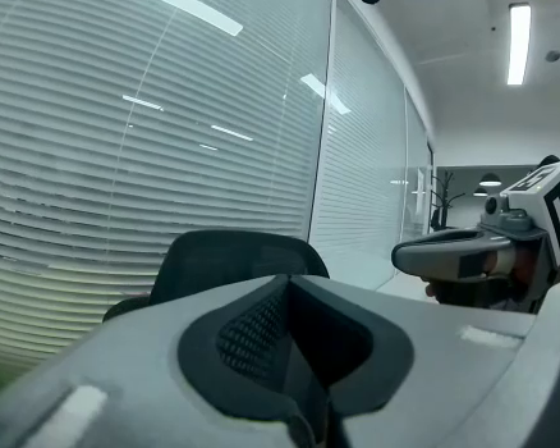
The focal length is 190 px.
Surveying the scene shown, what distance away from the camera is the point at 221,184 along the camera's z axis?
1.398 feet

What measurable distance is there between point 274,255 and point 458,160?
3.37 m

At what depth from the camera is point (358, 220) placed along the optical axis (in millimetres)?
833

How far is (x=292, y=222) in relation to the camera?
586 millimetres

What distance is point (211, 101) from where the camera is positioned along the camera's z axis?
364mm

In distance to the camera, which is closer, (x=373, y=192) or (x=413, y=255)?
(x=413, y=255)

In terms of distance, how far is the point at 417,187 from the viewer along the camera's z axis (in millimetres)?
1555

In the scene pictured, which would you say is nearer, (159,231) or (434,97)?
(159,231)

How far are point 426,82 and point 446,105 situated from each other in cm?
69.5

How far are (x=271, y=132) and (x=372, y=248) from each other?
821 mm

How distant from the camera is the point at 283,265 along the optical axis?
0.41 meters

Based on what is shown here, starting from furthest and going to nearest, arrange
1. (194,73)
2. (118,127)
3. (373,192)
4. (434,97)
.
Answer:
1. (434,97)
2. (373,192)
3. (194,73)
4. (118,127)

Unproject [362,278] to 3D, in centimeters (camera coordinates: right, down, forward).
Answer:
(41.7, 28.8, 95.4)

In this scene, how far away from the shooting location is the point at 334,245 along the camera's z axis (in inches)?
28.69

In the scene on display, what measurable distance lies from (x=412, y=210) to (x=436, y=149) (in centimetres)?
189.9

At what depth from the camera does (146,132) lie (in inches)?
11.78

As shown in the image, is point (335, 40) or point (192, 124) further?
point (335, 40)

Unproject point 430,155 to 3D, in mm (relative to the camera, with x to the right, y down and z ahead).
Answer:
(2251, -929, 2304)

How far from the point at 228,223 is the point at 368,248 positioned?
77.1 cm

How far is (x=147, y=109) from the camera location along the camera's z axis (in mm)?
288

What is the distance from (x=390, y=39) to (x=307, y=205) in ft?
5.45

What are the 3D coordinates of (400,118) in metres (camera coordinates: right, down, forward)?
(0.891, -0.735, 1.122)

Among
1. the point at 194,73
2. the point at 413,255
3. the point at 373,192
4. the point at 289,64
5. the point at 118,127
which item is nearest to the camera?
the point at 413,255
